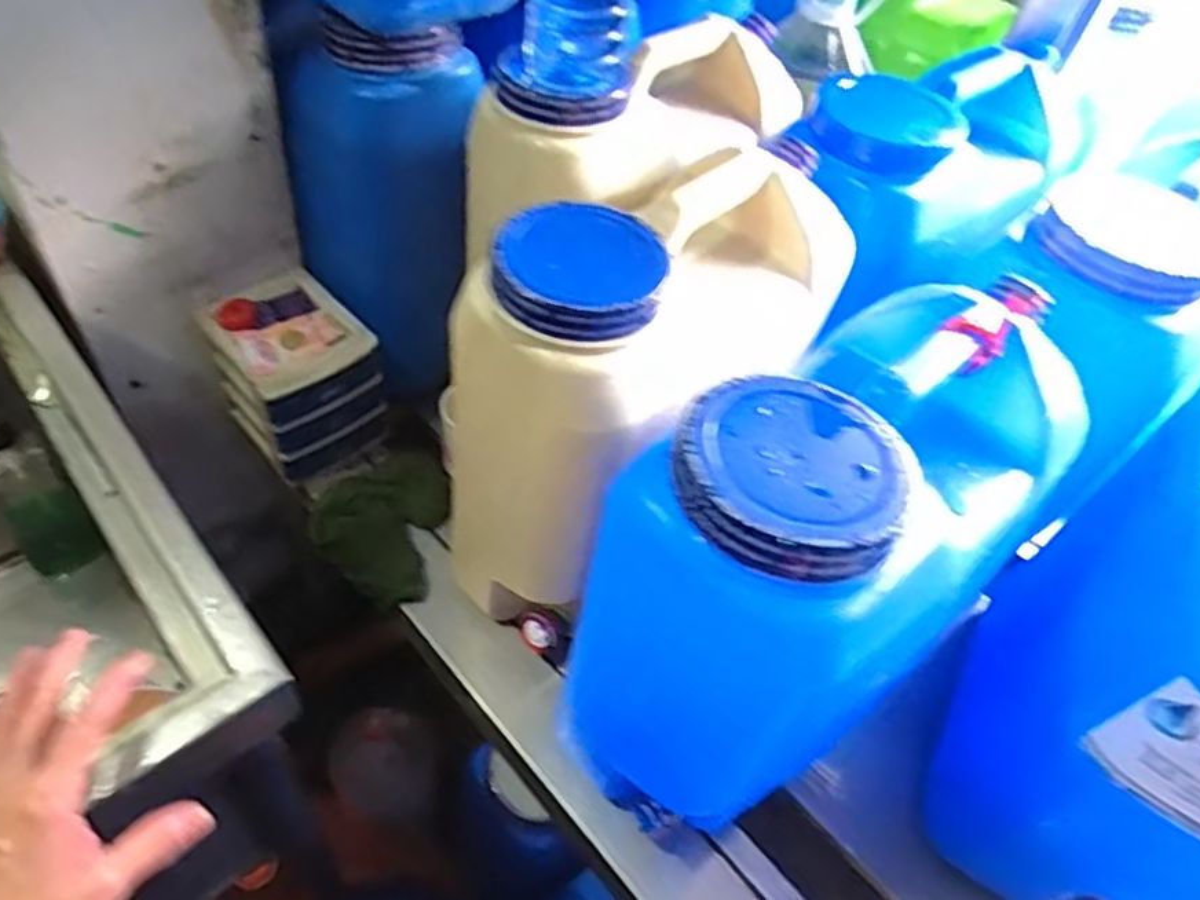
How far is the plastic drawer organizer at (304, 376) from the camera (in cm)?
92.1
